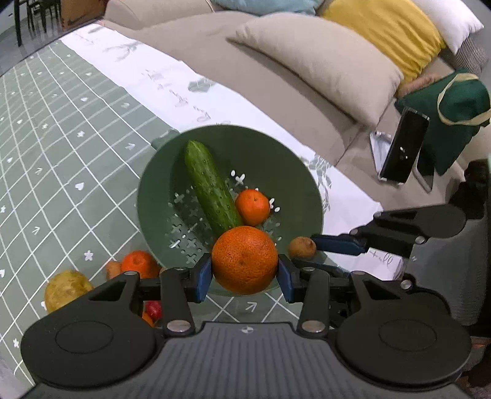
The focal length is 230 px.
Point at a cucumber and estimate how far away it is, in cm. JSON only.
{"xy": [214, 195], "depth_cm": 25.1}
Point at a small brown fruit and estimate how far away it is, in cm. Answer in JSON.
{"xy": [302, 247], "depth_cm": 19.2}
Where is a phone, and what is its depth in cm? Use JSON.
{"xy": [406, 143], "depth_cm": 35.3}
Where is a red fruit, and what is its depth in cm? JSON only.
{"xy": [152, 306], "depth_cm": 21.1}
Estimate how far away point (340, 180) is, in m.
0.38
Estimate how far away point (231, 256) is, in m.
0.13
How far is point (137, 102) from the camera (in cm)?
35.6
